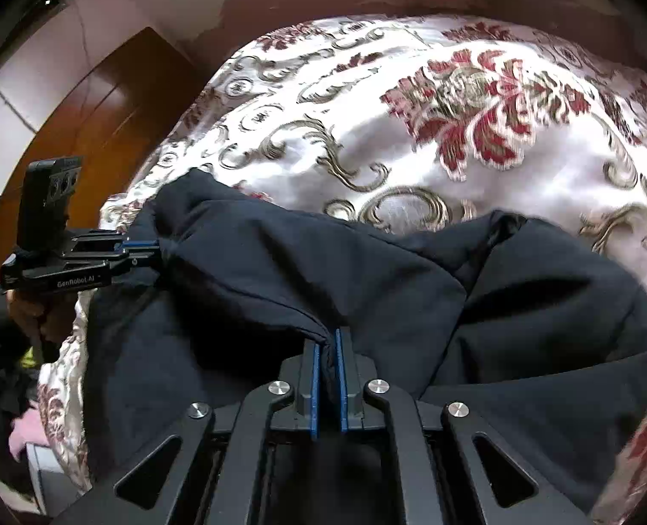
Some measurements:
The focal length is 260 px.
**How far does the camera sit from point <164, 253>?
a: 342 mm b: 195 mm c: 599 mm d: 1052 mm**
b

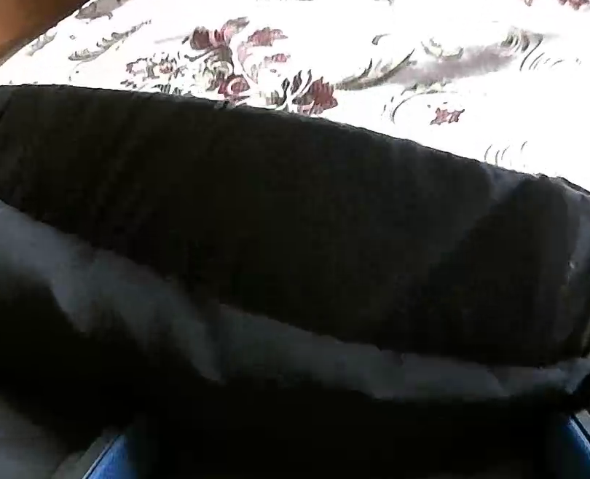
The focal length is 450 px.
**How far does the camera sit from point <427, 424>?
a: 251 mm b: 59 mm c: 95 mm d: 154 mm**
c

